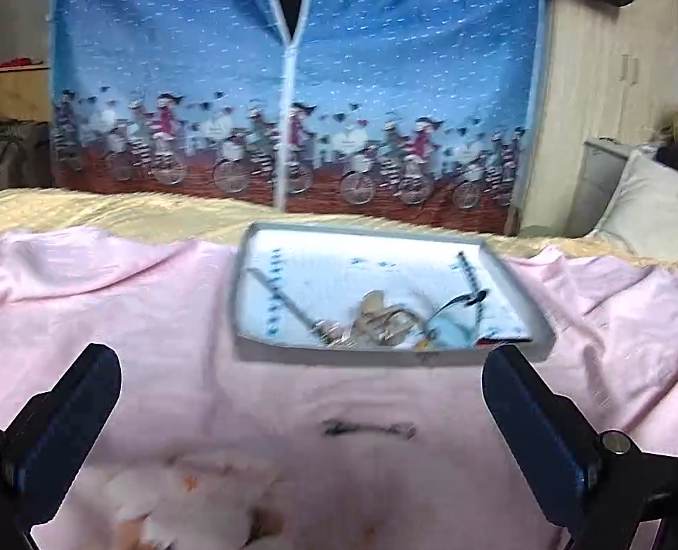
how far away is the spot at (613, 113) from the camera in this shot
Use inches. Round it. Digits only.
49
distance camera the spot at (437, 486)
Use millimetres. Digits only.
255
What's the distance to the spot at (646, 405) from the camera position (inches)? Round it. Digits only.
14
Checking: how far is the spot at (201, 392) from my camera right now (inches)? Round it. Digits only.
13
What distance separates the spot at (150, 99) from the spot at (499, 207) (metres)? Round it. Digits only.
1.14
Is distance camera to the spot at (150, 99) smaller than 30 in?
nope
